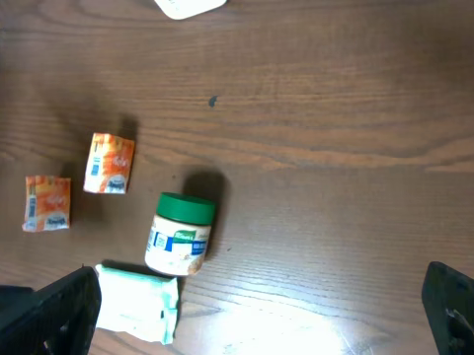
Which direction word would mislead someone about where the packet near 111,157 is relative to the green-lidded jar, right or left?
right
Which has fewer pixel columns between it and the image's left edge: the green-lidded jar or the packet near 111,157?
the packet
